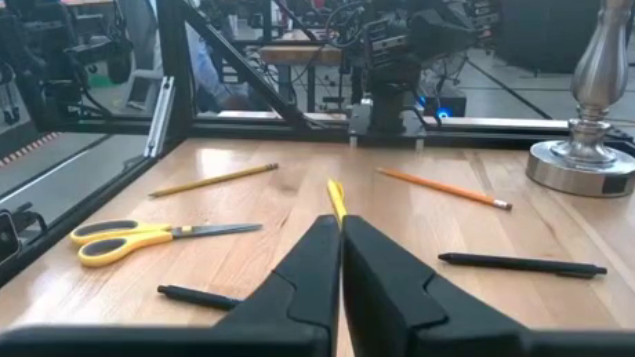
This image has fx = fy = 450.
<question>Find the distance between the spot at pixel (569, 309) and the camera.</question>
<answer>Depth: 14.4 in.</answer>
<question>farther from camera: the spot at pixel (493, 138) than the spot at pixel (563, 266)? True or false?</question>
<answer>true</answer>
<question>How far away from the viewer does the spot at pixel (417, 113) sit?</question>
<answer>29.0 in, roughly.</answer>
<question>I need to know which of the spot at pixel (0, 323) and the spot at pixel (13, 2) is farther from the camera.</question>
<answer>It would be the spot at pixel (13, 2).</answer>
<question>Give the depth of the spot at pixel (399, 59) relative to the camera.</question>
<answer>22.6 in, roughly.</answer>
<question>How far is the spot at pixel (563, 266) to the spot at pixel (493, 138)?</question>
<answer>It comes to 13.8 in.</answer>
<question>So how far is the spot at pixel (417, 113) from the spot at pixel (399, 59)?</question>
<answer>7.1 in or so.</answer>
